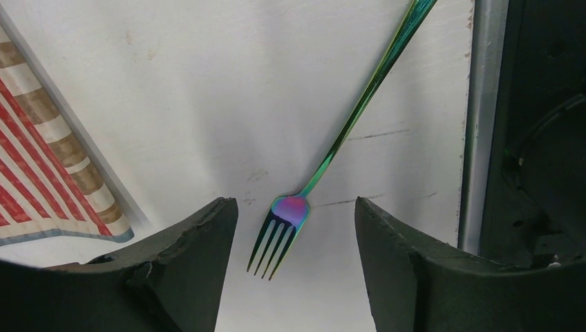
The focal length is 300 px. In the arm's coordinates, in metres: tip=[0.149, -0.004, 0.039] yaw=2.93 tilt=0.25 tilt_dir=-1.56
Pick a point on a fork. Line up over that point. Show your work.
Fork: pixel (345, 128)
Spot straight below the gripper: (296, 174)
Gap right in the picture ~ 0.025 m
Gap up in the picture ~ 0.030 m
Picture right, in the arm's axes = (cos(yaw), sin(yaw)) = (cos(2.93), sin(2.93)) = (-0.978, 0.210)
Picture up, in the arm's axes = (-sin(yaw), cos(yaw)) = (-0.210, -0.978)
Move = gap right * picture right + gap up * picture up = 0.025 * (-0.978, 0.210) + 0.030 * (-0.210, -0.978) = (-0.031, -0.024) m
Target = tip + move = (0.149, -0.004) + (-0.031, -0.024) = (0.118, -0.028) m
Distance to move = sqrt((-0.031)**2 + (-0.024)**2) = 0.039 m
Already lined up (within 0.02 m)? 0.039 >= 0.02, so no
